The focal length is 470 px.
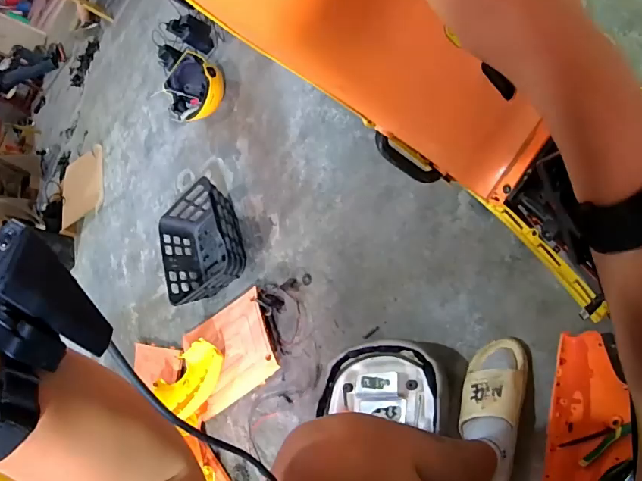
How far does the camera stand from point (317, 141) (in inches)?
47.16

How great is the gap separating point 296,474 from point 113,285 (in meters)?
1.478

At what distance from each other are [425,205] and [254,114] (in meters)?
0.683

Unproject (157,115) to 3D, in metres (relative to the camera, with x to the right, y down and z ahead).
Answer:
(-0.663, -0.510, 1.778)

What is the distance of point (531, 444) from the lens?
2.287 ft

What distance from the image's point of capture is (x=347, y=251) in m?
1.059

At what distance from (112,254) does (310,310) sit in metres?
1.001

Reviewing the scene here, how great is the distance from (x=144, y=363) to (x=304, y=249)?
618 mm

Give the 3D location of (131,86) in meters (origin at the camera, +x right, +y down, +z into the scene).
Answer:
(-0.911, -0.752, 2.049)

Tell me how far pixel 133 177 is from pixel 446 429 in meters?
1.515

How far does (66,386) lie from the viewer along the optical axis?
7.03 inches

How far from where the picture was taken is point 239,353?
3.625ft

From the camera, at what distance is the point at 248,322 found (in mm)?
1113

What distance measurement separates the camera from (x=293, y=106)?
1.269 m

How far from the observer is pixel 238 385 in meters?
1.100

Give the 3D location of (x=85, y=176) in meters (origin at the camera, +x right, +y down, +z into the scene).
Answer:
(-1.119, -0.298, 2.012)

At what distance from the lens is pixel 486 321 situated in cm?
81.8
